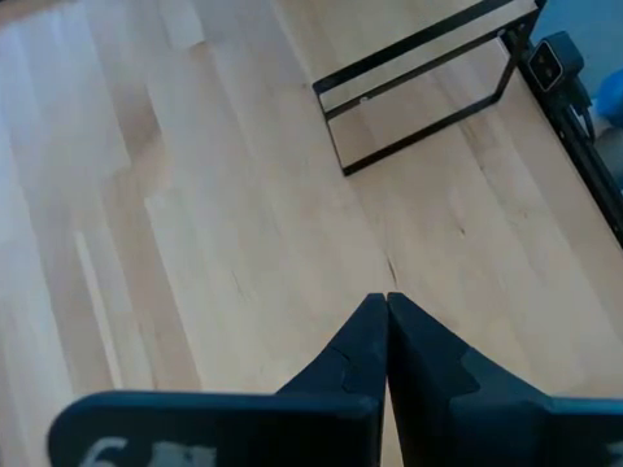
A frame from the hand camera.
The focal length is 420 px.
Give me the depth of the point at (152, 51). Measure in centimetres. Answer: 57.0 cm
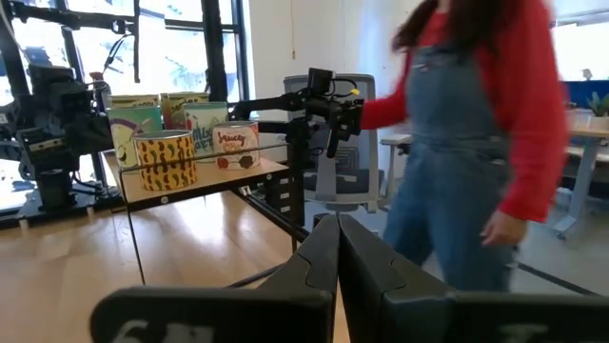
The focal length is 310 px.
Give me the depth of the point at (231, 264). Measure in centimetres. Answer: 47.1 cm
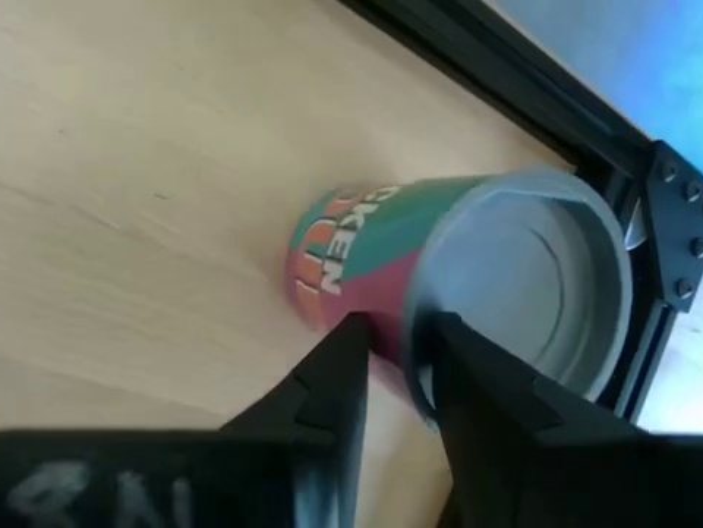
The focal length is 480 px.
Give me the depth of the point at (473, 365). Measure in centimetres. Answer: 8.0 cm
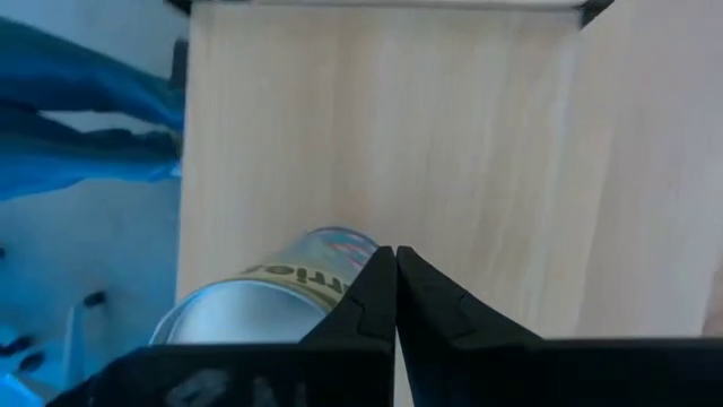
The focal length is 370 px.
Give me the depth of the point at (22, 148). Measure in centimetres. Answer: 58.5 cm
